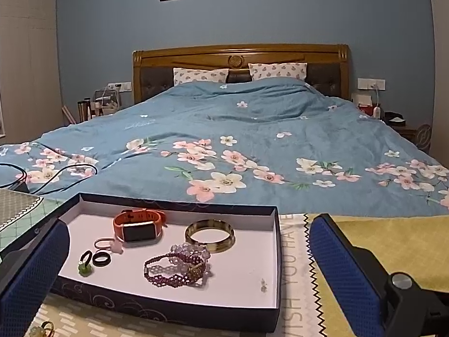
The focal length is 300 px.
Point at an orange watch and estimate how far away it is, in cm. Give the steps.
Position in the image: (133, 225)
Endpoints: (113, 227), (165, 224)
Span in the image = √((165 − 113)² + (227 − 224)²) = 52 px
Real span ≈ 6.6 cm
Depth = focal length × real span / span in the image = 300 × 6.6 / 52 = 38.1 cm
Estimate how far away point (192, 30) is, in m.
2.395
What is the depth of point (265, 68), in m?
2.079
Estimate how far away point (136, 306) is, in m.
0.228
